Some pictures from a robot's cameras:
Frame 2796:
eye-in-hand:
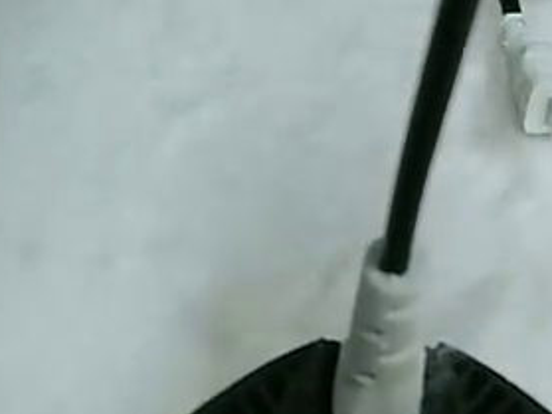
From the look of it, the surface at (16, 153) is 26 cm from the camera.
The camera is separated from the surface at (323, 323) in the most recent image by 21 cm.
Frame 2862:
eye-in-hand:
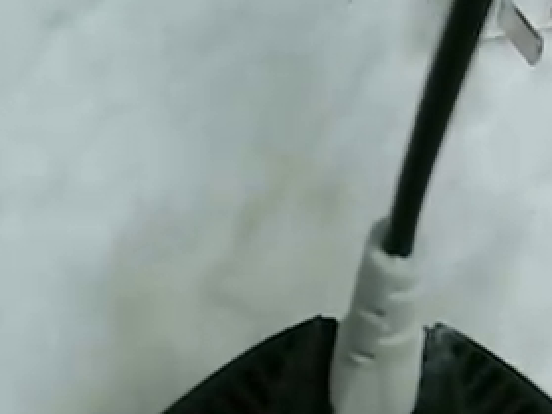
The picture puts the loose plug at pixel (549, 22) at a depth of 18 cm.
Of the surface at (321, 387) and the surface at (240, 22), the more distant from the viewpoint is the surface at (240, 22).
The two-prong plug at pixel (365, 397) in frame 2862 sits 12 cm from the camera.
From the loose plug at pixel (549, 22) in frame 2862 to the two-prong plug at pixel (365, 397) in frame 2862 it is 10 cm.
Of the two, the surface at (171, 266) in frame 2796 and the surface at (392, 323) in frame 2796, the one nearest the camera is the surface at (392, 323) in frame 2796.
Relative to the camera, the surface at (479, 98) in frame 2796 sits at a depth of 23 cm.
